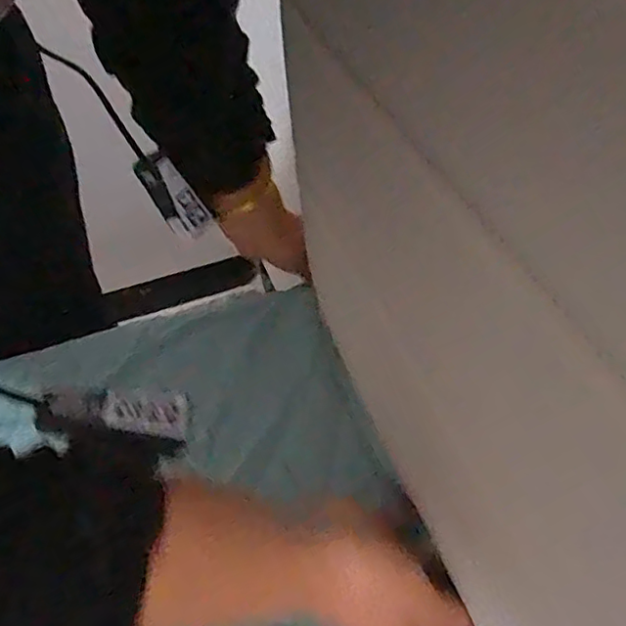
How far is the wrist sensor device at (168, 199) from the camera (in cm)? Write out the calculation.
Edges: (141, 157), (200, 234)
Real span ≈ 7.7 cm
Span in pixels = √((200 − 141)² + (234 − 157)²) = 97 px
Focal length ≈ 590 px
Depth = focal length × real span ÷ span in pixels = 590 × 7.7 ÷ 97 = 46.8 cm
